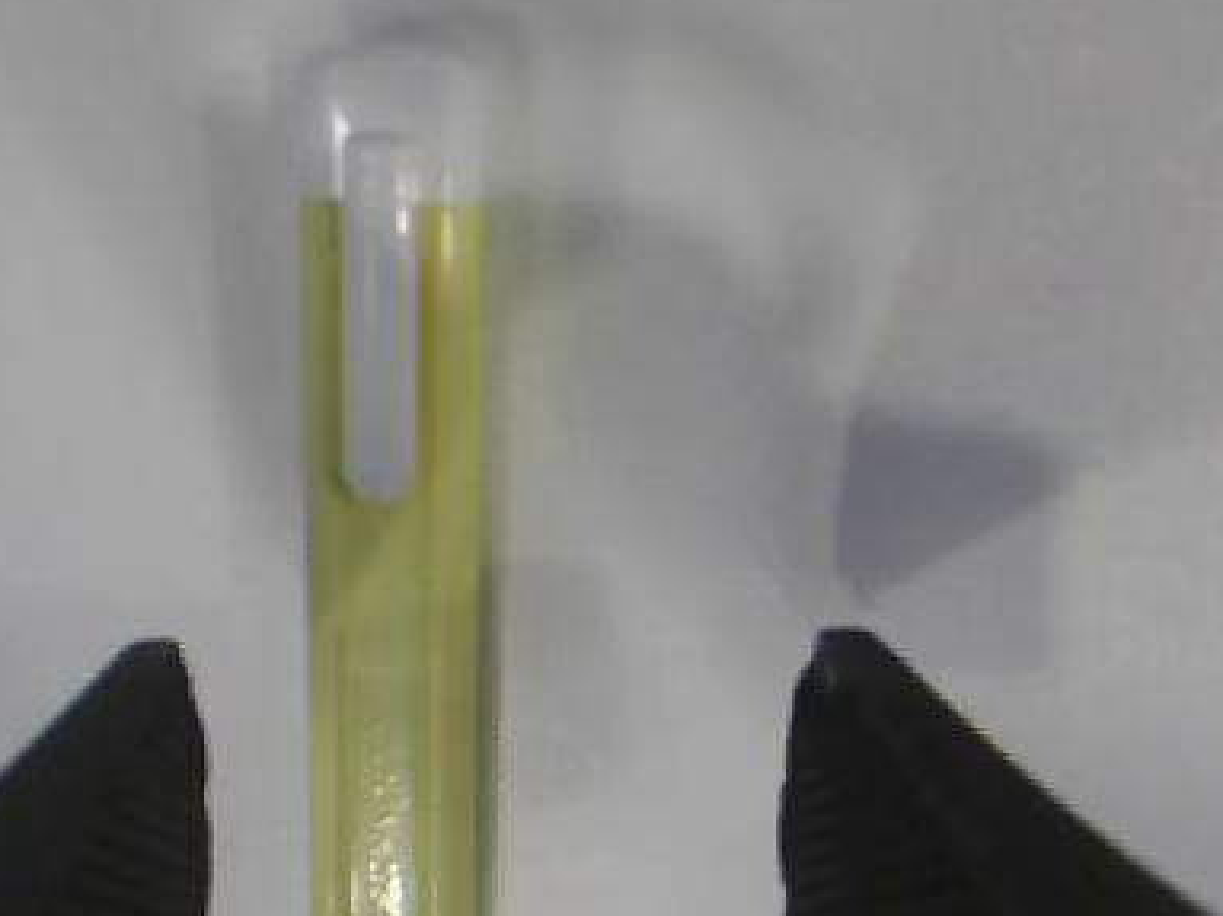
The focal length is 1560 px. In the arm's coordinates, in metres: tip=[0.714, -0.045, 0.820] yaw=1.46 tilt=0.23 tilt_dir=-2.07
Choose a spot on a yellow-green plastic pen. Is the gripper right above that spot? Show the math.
Yellow-green plastic pen: at (400, 697)
Where the gripper would land: (533, 542)
Error right in the picture ≈ -0.012 m
Error up in the picture ≈ -0.013 m
Picture right, in the arm's axes = (cos(yaw), sin(yaw)) = (cos(1.46), sin(1.46)) = (0.111, 0.994)
Picture up, in the arm's axes = (-sin(yaw), cos(yaw)) = (-0.994, 0.111)
Move = error right × picture right + error up × picture up = -0.012 × (0.111, 0.994) + (-0.013) × (-0.994, 0.111) = (0.012, -0.013) m
Target = tip + move = (0.714, -0.045) + (0.012, -0.013) = (0.726, -0.058) m
Distance to move = √(0.012² + (-0.013)²) = 0.018 m
Lined up (within 0.02 m)? 0.018 < 0.02, so yes
